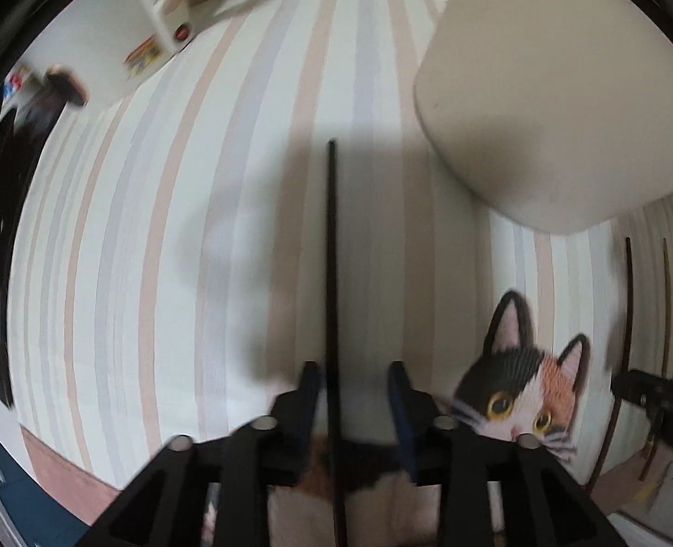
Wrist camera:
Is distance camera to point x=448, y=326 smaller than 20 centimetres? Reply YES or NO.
YES.
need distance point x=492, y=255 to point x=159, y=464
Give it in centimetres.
14.5 centimetres.
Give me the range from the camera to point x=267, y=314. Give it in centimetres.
11.0 centimetres.
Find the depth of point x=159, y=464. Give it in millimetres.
51 millimetres.
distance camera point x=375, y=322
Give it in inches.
4.3 inches.
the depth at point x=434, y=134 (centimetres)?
11.9 centimetres.
